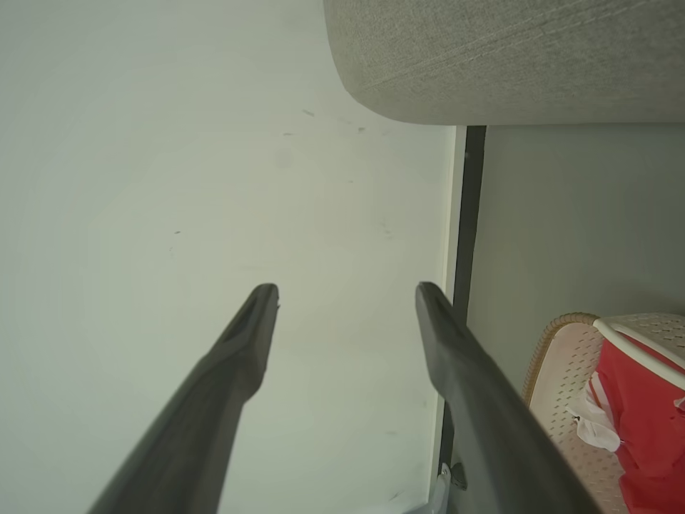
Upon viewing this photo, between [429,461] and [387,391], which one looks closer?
[387,391]

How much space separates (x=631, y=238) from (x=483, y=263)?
13.24 inches

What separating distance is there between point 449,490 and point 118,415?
0.880 metres

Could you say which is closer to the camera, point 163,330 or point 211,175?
point 211,175

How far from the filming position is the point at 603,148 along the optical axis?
1.473ft

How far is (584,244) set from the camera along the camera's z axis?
492 mm

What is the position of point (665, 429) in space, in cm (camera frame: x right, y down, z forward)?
(33.3, 17.6, 31.1)

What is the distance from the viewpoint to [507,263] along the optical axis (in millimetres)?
670

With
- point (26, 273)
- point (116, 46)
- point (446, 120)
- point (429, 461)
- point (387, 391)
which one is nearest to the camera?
point (446, 120)

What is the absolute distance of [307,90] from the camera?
0.589 m

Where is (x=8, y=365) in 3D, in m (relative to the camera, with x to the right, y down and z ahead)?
(-0.647, 0.209, 0.656)

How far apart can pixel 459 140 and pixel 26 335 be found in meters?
0.892

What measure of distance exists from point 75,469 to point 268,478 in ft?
1.498

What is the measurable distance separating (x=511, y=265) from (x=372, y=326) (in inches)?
12.77

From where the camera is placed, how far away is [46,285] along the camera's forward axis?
2.031ft

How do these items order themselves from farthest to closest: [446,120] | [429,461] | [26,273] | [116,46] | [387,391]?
[429,461]
[387,391]
[26,273]
[116,46]
[446,120]

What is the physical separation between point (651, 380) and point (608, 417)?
0.294 ft

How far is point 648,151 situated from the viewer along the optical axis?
390 mm

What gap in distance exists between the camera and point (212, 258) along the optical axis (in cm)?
66.0

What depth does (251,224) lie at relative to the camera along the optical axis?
0.650 meters

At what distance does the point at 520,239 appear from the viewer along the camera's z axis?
62.8 cm

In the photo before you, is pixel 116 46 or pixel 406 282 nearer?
pixel 116 46

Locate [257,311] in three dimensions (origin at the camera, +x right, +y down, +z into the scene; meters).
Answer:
(-0.025, 0.016, 0.101)
